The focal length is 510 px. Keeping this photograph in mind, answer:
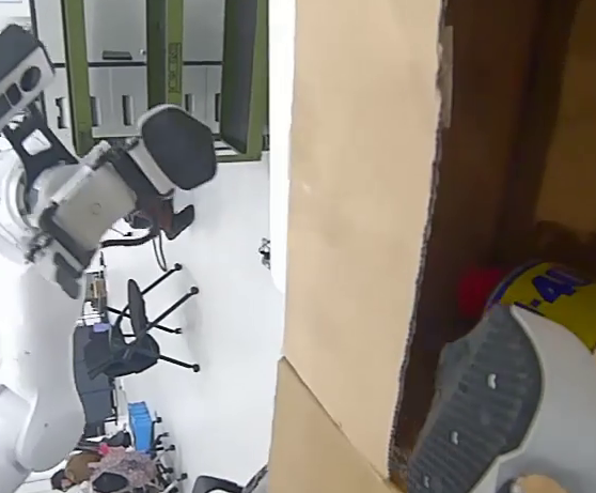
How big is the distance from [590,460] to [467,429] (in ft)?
0.058

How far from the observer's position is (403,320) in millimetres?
206

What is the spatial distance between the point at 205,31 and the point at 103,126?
0.538m

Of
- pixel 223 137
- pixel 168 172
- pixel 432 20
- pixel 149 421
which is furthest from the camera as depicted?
pixel 149 421

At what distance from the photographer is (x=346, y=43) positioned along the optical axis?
22.1 centimetres

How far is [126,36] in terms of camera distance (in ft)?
5.946

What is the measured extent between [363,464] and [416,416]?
0.044 metres

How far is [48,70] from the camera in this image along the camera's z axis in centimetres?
32.1

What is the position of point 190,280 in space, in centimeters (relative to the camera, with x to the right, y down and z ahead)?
(-71.3, 22.5, 329.0)

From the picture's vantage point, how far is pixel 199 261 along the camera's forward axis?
10.183 ft

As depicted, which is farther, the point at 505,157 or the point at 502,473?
the point at 505,157

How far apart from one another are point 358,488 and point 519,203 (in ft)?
0.688

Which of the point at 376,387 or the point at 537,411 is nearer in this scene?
the point at 537,411

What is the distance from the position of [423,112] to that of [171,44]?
5.599 feet

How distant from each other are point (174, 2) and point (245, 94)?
15.33 inches

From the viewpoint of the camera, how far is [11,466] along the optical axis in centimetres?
52.2

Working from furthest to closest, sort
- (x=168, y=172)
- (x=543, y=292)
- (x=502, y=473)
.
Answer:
1. (x=168, y=172)
2. (x=543, y=292)
3. (x=502, y=473)

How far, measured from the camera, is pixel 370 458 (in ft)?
0.804

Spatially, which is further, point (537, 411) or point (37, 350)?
point (37, 350)

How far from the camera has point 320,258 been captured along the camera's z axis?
269 millimetres

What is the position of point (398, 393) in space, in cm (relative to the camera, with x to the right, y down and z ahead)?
(4.1, 6.0, 21.4)

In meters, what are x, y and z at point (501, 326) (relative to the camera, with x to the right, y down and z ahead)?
(0.035, 0.014, 0.095)

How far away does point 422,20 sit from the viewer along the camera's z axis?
178 millimetres
